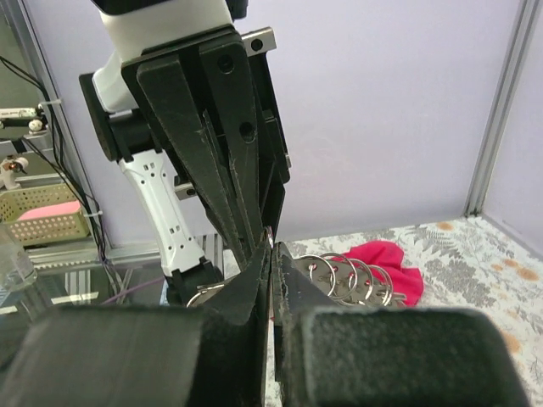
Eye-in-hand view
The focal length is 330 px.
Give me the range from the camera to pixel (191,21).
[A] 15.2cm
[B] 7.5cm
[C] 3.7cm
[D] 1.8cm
[A] 15.2cm
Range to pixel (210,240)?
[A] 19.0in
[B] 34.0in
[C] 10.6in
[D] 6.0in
[B] 34.0in
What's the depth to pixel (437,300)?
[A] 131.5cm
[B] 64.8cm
[B] 64.8cm
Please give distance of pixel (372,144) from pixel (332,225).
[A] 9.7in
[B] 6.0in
[A] 9.7in
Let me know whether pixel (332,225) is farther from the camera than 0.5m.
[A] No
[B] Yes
[B] Yes
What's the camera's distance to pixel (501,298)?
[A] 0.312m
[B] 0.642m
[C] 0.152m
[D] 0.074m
[B] 0.642m
